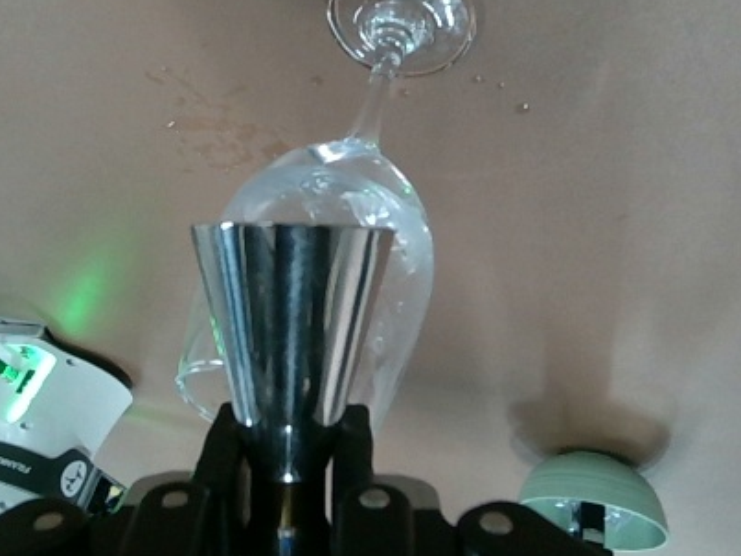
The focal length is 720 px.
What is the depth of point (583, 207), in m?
0.40
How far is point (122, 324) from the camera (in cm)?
69.2
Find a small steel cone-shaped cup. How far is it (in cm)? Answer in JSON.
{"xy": [291, 288], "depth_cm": 13.1}
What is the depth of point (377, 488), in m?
0.12
